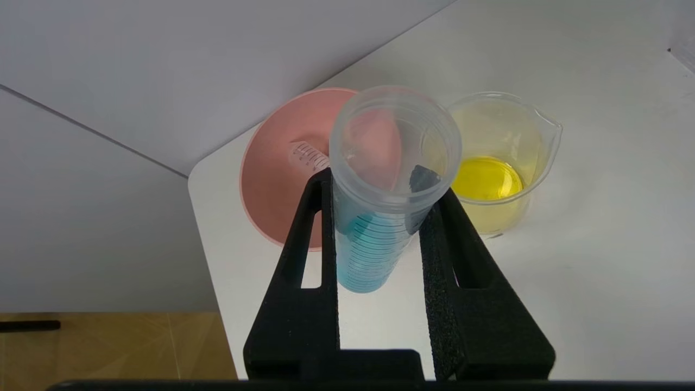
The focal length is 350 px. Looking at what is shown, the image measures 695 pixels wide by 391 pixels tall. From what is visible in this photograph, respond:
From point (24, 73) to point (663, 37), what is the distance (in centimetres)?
54.0

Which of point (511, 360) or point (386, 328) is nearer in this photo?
point (511, 360)

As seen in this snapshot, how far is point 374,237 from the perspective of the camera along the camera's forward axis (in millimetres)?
114

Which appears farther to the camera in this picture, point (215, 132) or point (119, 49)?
point (215, 132)

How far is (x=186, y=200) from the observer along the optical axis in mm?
503

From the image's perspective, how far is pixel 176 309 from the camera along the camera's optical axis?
0.87 metres

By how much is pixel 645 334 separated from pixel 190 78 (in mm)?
437

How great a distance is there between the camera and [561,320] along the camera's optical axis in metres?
0.27

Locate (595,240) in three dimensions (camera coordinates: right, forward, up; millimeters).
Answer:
(205, 283, -39)

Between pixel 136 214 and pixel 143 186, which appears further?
pixel 136 214

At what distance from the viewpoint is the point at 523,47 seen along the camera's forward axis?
13.76 inches

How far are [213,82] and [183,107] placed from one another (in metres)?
0.04

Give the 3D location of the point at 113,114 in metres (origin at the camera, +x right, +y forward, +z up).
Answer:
(-0.224, 0.338, 0.077)

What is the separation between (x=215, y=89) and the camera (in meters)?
0.36

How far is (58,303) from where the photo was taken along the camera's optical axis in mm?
603

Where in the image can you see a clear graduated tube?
[308, 157]

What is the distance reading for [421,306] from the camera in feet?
1.02

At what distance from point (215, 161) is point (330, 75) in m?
0.18
